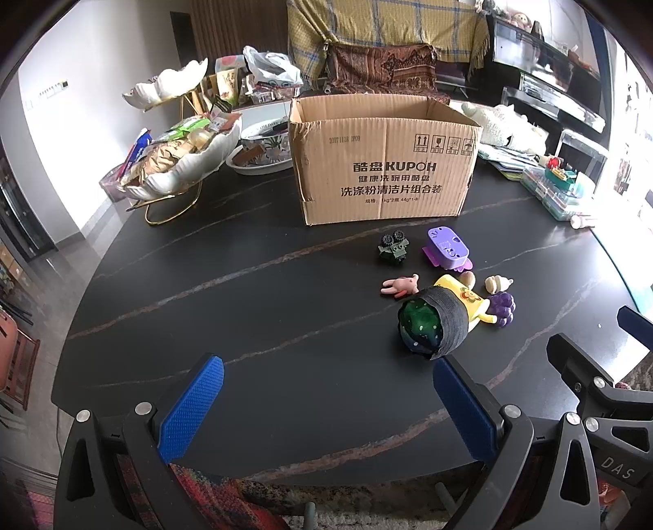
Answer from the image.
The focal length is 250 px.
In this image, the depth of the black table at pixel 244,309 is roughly 274 millimetres.
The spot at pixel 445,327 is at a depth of 178 millimetres.
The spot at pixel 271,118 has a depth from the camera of 1198 millimetres.
